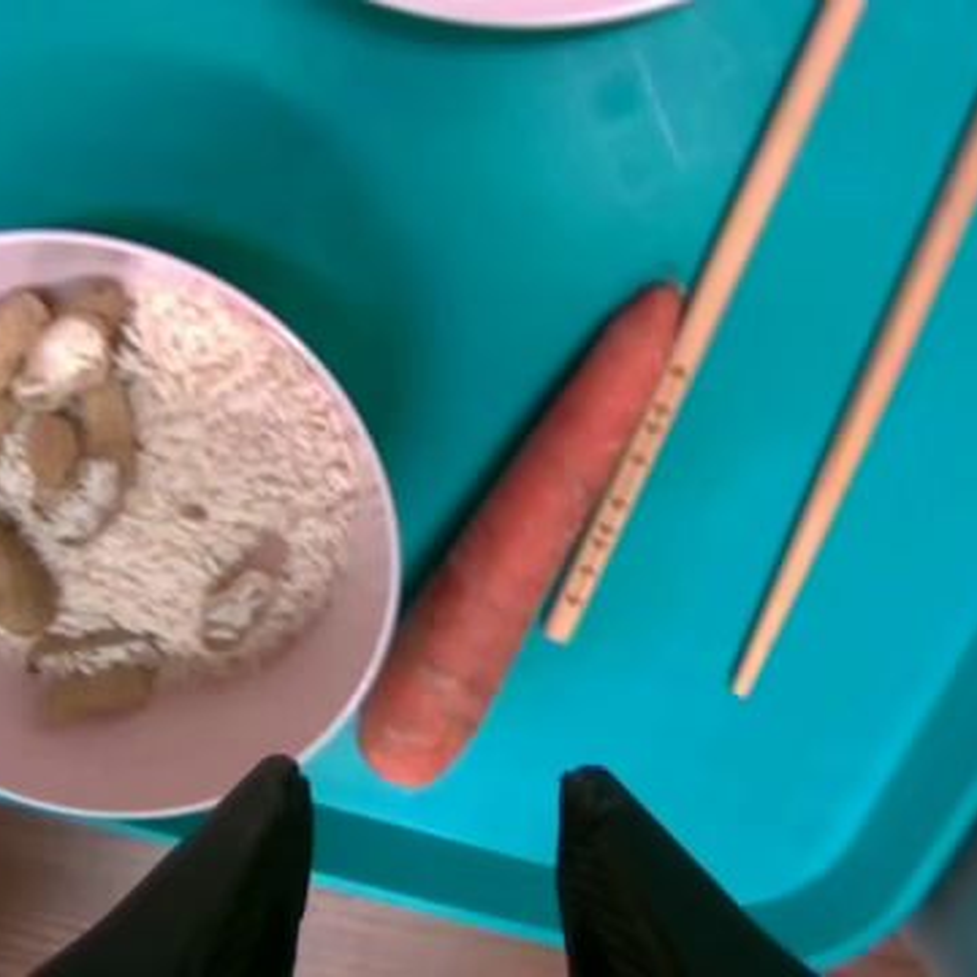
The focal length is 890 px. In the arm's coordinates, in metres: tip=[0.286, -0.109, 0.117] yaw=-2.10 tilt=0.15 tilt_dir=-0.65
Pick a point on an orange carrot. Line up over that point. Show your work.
Orange carrot: pixel (462, 636)
Going straight down, the gripper lands at: (424, 481)
Gap right in the image ≈ 0.008 m
Gap up in the image ≈ -0.029 m
Image right, in the arm's axes = (cos(yaw), sin(yaw)) = (cos(-2.10), sin(-2.10)) = (-0.505, -0.863)
Image up, in the arm's axes = (-sin(yaw), cos(yaw)) = (0.863, -0.505)
Move = gap right × image right + gap up × image up = 0.008 × (-0.505, -0.863) + (-0.029) × (0.863, -0.505) = (-0.029, 0.008) m
New position = tip + move = (0.286, -0.109) + (-0.029, 0.008) = (0.257, -0.101) m
Length of the move = √((-0.029)² + 0.008²) = 0.030 m
Already lined up (within 0.02 m)? 0.030 ≥ 0.02, so no
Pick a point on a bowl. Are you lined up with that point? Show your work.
Bowl: pixel (147, 763)
Going straight down, the gripper lands at: (424, 481)
Gap right in the image ≈ -0.061 m
Gap up in the image ≈ -0.056 m
Image right, in the arm's axes = (cos(yaw), sin(yaw)) = (cos(-2.10), sin(-2.10)) = (-0.505, -0.863)
Image up, in the arm's axes = (-sin(yaw), cos(yaw)) = (0.863, -0.505)
Move = gap right × image right + gap up × image up = -0.061 × (-0.505, -0.863) + (-0.056) × (0.863, -0.505) = (-0.018, 0.081) m
New position = tip + move = (0.286, -0.109) + (-0.018, 0.081) = (0.268, -0.028) m
Length of the move = √((-0.018)² + 0.081²) = 0.083 m
Lined up (within 0.02 m)? 0.083 ≥ 0.02, so no
